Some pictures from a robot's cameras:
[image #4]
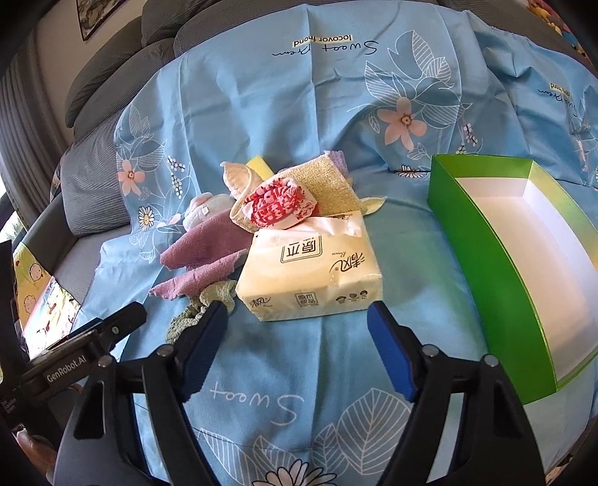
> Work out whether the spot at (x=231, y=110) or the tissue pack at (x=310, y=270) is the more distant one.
spot at (x=231, y=110)
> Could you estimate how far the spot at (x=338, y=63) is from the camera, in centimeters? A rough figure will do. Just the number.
27
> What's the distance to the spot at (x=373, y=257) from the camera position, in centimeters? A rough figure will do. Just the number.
18
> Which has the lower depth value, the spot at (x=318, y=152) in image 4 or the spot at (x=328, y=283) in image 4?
spot at (x=328, y=283) in image 4
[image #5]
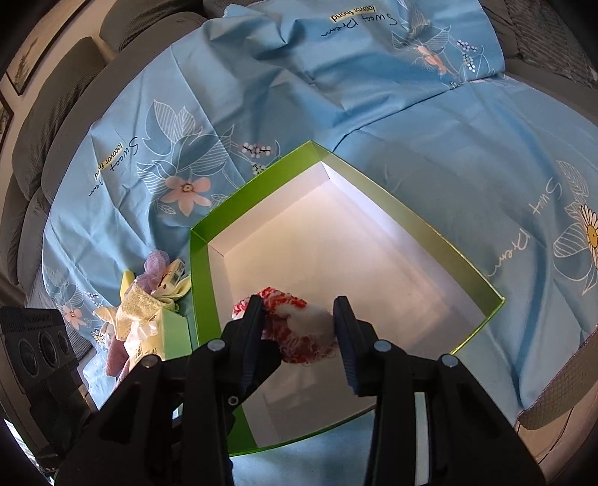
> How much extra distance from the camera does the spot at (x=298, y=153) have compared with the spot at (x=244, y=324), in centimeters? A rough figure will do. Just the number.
19
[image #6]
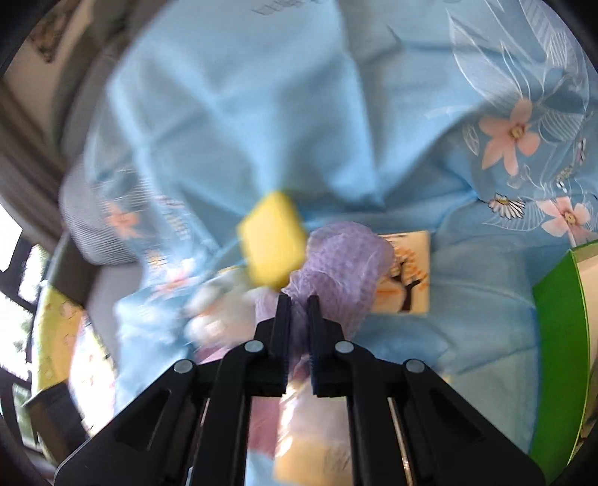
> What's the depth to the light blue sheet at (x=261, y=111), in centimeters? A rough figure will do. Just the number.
18
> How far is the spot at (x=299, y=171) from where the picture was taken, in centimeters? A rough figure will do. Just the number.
22
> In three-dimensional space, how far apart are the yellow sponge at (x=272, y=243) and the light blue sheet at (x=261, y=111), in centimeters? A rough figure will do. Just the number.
12
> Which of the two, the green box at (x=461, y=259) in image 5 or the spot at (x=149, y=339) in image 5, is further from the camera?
spot at (x=149, y=339) in image 5
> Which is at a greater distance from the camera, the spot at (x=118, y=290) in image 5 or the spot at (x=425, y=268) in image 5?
spot at (x=118, y=290) in image 5
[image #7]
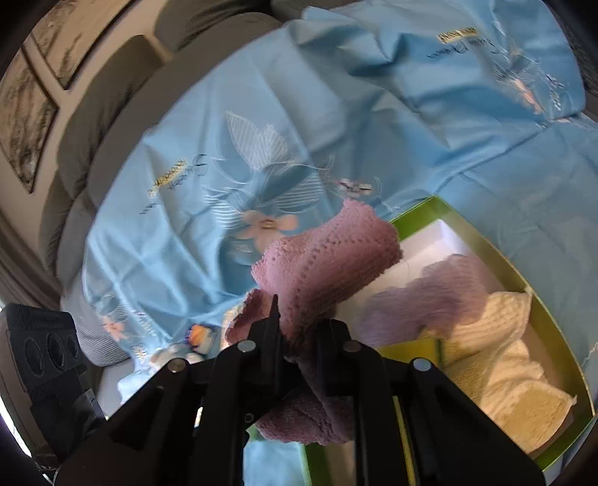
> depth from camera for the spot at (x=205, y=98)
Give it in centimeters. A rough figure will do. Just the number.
27
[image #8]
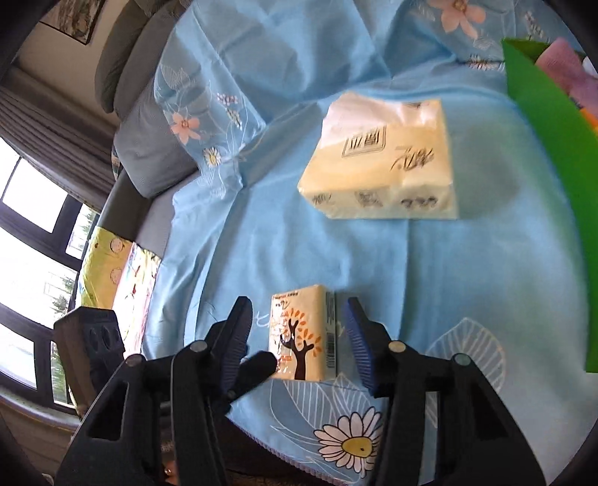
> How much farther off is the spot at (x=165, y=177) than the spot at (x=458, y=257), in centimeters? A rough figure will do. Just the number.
49
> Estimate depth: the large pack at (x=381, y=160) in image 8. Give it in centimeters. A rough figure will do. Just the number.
14
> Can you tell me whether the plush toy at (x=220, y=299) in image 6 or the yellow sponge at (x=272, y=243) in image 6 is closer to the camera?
plush toy
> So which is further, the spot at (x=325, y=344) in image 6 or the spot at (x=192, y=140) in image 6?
spot at (x=192, y=140) in image 6
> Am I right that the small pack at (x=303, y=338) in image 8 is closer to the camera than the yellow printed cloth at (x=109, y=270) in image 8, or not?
Yes.
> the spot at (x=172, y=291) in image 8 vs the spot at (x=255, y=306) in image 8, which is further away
spot at (x=172, y=291) in image 8
